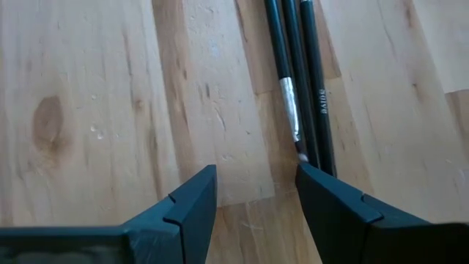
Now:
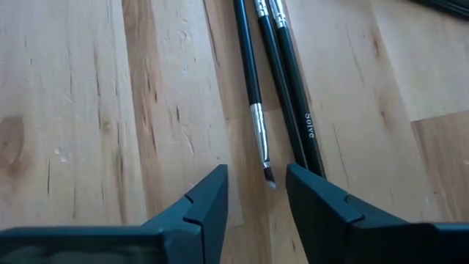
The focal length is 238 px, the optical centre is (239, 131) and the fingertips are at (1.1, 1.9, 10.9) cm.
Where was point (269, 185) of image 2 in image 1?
[300, 157]
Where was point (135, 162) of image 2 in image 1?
[168, 138]
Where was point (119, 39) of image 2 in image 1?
[147, 19]
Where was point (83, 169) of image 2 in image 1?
[118, 145]
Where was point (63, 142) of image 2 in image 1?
[98, 120]
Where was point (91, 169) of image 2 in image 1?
[125, 146]
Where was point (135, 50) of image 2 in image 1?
[164, 29]
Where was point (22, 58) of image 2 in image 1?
[54, 39]
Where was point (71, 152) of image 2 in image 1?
[106, 130]
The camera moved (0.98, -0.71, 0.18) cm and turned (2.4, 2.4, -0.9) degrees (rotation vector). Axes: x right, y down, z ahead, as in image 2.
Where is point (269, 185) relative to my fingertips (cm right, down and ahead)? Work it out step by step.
Match in image 1: (300, 157)
Lens distortion: small
Corrected for the turn = (300, 157) rotated by (-2.4, -2.4, 0.9) degrees = (289, 168)
Parallax in x = 289 - 269 = 20 px
Pixels from centre = 289 - 239 = 50 px
Depth = (focal length · move right - pixels from centre · move ahead) / parallax = (238 · 0.98 - 50 · 0.18) / 20 = (233.24 - 9) / 20 = 224.24 / 20 = 11.2 cm
Right of the camera = (x - centre x) · depth / focal length = (269 - 239) · 11.2 / 238 = 1.4 cm
Down from the camera = (y - centre y) · depth / focal length = (185 - 131) · 11.2 / 238 = 2.5 cm
From the fingertips = (right, down, depth) - fingertips = (1.4, 2.5, 11.2) - (1.1, 1.9, 10.9) = (0.3, 0.6, 0.3) cm
If I closed now, would that point be between the fingertips? yes
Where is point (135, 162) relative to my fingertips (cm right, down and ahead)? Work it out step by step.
Match in image 1: (168, 138)
Lens distortion: small
Corrected for the turn = (168, 138) rotated by (-2.4, -2.4, 0.9) degrees = (157, 147)
Parallax in x = 157 - 135 = 22 px
Pixels from centre = 157 - 239 = -82 px
Depth = (focal length · move right - pixels from centre · move ahead) / parallax = (238 · 0.98 - (-82) · 0.18) / 22 = (233.24 - (-14.76)) / 22 = 248 / 22 = 11.3 cm
Right of the camera = (x - centre x) · depth / focal length = (135 - 239) · 11.3 / 238 = -4.9 cm
Down from the camera = (y - centre y) · depth / focal length = (162 - 131) · 11.3 / 238 = 1.5 cm
From the fingertips = (right, down, depth) - fingertips = (-4.9, 1.5, 11.3) - (1.1, 1.9, 10.9) = (-6.0, -0.4, 0.4) cm
If I closed now, would that point be between the fingertips? no
